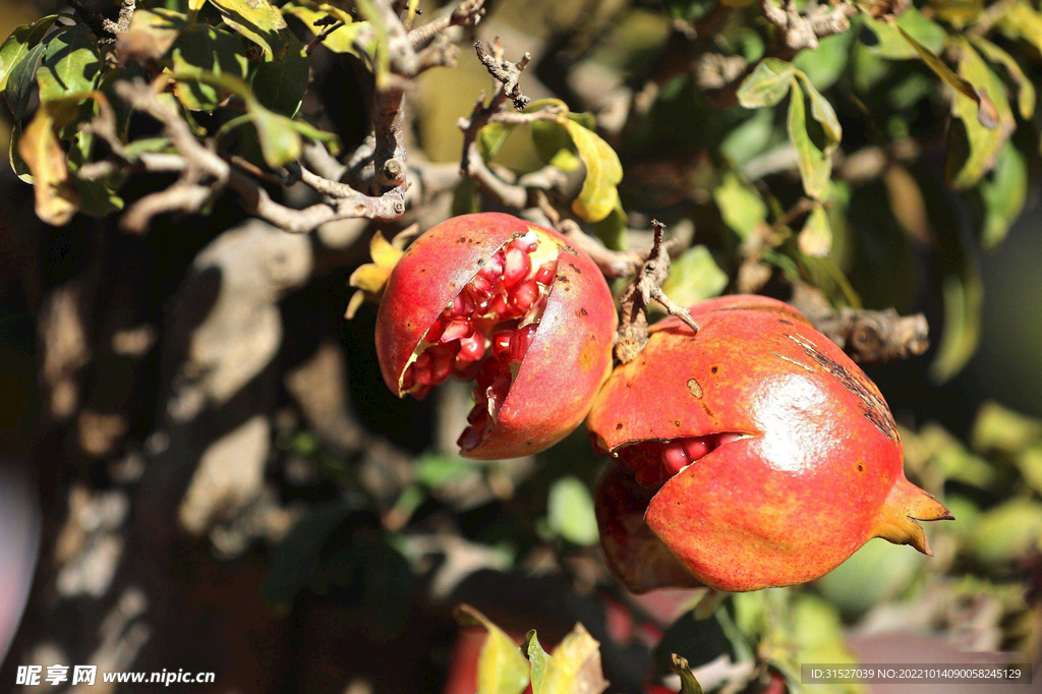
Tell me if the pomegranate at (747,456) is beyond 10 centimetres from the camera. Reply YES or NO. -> YES.
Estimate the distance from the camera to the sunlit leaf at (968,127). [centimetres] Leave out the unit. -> 34.2
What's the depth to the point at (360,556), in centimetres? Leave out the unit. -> 42.8
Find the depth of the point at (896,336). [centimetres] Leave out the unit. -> 31.3
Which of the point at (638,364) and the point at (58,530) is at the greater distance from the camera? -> point at (58,530)
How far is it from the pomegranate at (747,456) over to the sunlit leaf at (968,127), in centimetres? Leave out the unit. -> 17.8
